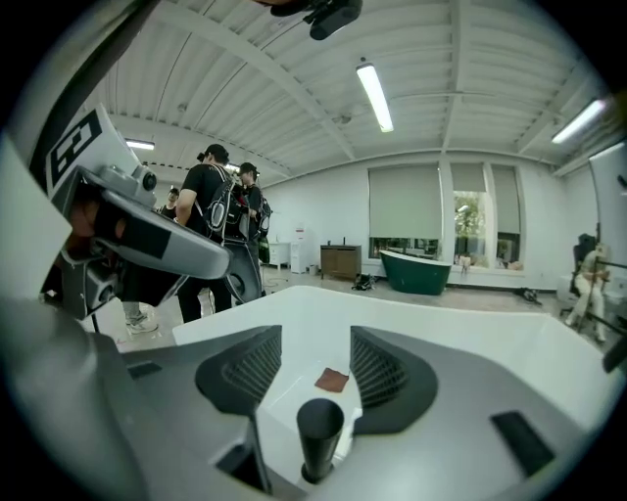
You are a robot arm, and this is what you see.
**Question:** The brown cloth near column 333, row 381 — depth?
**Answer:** ~62.8 centimeters

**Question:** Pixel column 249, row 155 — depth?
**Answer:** ~279.6 centimeters

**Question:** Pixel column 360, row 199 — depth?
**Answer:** ~322.4 centimeters

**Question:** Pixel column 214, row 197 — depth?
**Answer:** ~80.1 centimeters

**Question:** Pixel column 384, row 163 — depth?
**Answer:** ~284.1 centimeters

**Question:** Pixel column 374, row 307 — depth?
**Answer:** ~65.5 centimeters

